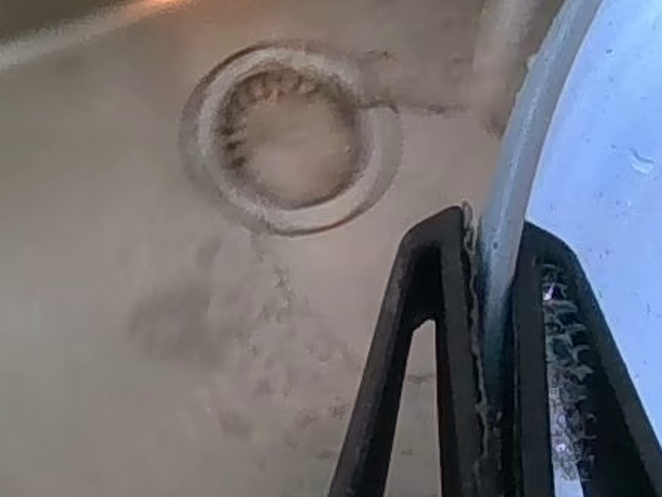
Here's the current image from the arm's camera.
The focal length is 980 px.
Prompt: Before the grasp: does the round strainer drain fit within a 4.7 cm grip aperture?
Response: No

